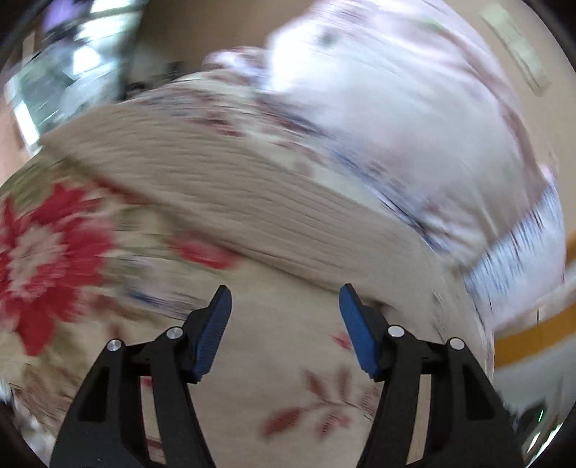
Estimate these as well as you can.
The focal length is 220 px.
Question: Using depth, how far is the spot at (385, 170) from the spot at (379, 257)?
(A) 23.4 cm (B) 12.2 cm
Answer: B

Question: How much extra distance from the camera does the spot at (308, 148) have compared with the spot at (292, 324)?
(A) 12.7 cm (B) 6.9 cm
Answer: A

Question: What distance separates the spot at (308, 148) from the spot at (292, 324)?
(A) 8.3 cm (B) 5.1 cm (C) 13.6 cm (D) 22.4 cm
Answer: D

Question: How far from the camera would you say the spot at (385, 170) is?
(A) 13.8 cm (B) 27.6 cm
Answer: B

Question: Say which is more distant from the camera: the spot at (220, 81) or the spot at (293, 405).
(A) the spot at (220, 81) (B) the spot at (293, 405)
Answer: A

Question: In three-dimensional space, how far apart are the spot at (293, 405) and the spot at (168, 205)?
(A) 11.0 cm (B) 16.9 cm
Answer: B

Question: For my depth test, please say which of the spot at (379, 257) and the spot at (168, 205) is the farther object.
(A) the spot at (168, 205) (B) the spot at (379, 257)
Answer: B

